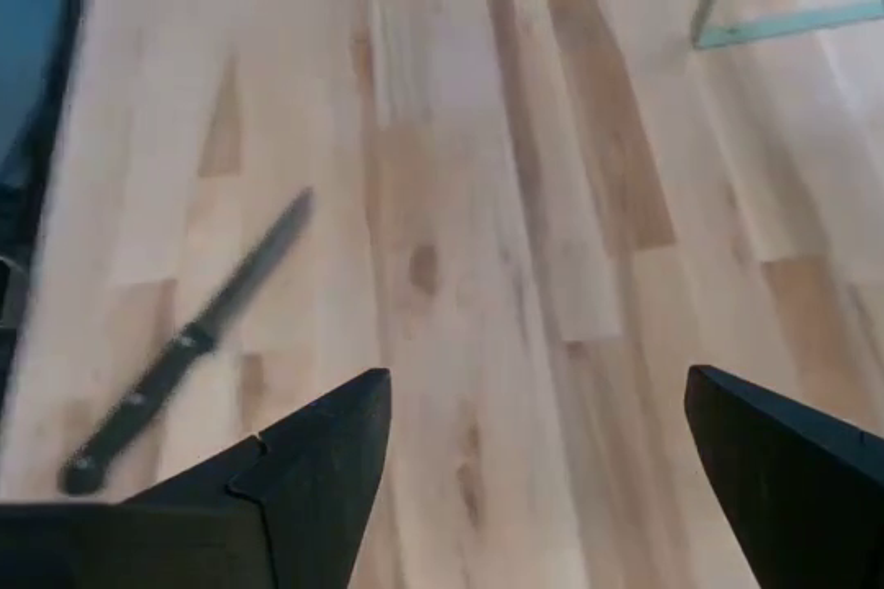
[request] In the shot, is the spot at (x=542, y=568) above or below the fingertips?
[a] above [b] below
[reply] [b] below
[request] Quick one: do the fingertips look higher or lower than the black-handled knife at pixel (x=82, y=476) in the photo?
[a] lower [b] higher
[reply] [b] higher
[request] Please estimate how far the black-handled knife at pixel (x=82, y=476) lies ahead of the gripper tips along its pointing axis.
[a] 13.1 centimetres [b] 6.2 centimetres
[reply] [a] 13.1 centimetres
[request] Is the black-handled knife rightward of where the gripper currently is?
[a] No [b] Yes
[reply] [a] No
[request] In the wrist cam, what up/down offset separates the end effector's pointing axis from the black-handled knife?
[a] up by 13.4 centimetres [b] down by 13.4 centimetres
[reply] [b] down by 13.4 centimetres
